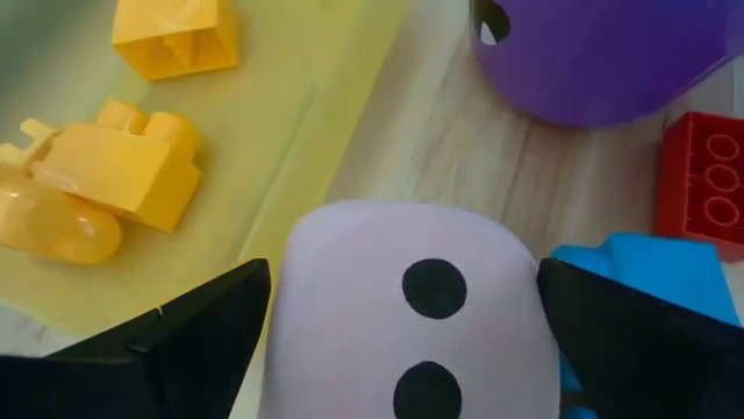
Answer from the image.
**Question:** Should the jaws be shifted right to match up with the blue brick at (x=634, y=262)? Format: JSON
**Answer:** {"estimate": true}

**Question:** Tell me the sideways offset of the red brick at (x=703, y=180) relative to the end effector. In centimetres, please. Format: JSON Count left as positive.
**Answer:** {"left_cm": -13.5}

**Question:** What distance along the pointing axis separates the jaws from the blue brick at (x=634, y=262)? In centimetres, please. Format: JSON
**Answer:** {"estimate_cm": 3.3}

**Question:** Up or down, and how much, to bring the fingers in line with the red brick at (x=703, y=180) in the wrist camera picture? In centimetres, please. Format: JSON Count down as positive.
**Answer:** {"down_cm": -1.2}

